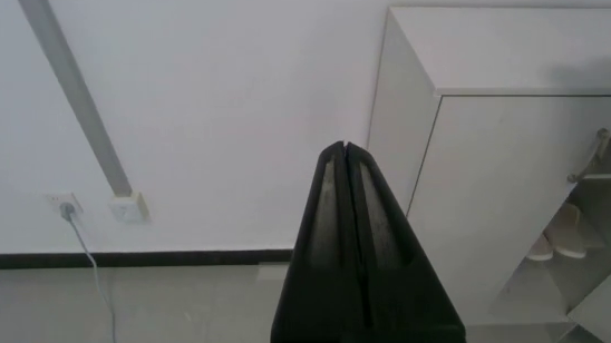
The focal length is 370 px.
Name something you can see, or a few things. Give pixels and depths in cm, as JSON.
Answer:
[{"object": "cabinet", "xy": [495, 188], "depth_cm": 50.1}]

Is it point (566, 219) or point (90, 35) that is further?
point (566, 219)

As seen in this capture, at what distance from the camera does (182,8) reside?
1.961 feet

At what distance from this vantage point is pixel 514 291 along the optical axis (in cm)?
90.8

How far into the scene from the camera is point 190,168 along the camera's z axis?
2.743 ft

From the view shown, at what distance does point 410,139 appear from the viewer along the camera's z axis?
1.602 feet

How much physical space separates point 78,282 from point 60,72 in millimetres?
670

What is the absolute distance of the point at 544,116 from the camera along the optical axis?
420 mm

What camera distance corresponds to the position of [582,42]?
490 mm

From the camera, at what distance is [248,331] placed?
3.157 ft

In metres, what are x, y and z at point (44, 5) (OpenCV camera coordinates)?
(-0.419, -0.267, 0.586)

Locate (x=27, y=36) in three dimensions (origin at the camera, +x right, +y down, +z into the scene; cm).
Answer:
(-47.1, -22.9, 62.0)

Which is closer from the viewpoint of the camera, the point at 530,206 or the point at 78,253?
the point at 530,206

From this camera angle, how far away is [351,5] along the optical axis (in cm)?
60.1

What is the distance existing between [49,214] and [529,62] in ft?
3.54

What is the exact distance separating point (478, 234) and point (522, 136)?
0.20 meters

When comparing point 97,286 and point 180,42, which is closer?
point 180,42

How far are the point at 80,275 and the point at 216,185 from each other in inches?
21.61
